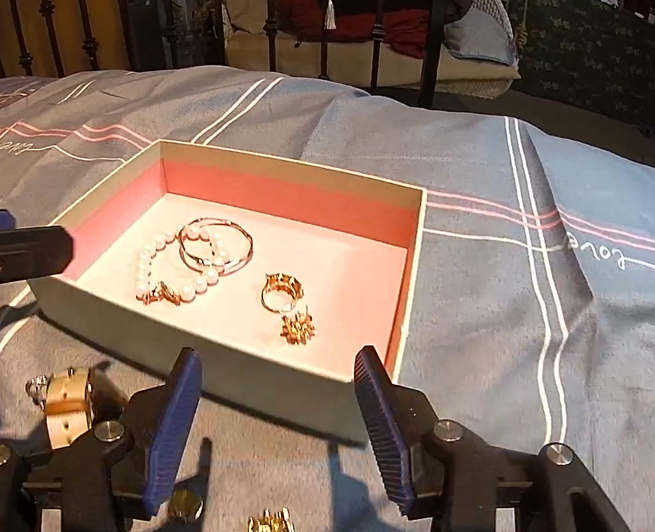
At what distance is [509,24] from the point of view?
1.231m

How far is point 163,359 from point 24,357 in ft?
0.304

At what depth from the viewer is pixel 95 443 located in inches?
2.58

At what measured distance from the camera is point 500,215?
0.301m

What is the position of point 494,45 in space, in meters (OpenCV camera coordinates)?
(0.625, -0.769, 1.168)

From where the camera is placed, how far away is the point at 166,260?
243 millimetres

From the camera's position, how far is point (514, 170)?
356mm

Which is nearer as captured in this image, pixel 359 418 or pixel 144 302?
pixel 359 418

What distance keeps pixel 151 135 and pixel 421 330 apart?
31.2 centimetres

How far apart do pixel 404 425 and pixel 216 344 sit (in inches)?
3.38

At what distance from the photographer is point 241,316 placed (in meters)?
0.219

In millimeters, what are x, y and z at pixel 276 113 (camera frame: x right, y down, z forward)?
(-52, -162, 397)

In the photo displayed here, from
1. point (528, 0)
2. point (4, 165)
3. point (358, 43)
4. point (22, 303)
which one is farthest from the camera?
point (528, 0)

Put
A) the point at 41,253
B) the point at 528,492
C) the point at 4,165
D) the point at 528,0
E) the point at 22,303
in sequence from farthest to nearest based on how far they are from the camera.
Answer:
the point at 528,0 > the point at 4,165 > the point at 22,303 > the point at 41,253 > the point at 528,492

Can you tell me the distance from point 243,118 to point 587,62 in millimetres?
2420

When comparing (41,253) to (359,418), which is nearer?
(41,253)

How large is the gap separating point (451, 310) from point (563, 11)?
2394mm

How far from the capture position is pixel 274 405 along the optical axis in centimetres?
16.3

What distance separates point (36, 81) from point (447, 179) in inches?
29.52

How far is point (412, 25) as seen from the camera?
3.778ft

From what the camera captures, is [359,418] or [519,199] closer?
[359,418]

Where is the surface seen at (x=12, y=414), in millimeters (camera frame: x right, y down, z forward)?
(-158, 80, 145)

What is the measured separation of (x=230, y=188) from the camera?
280 millimetres
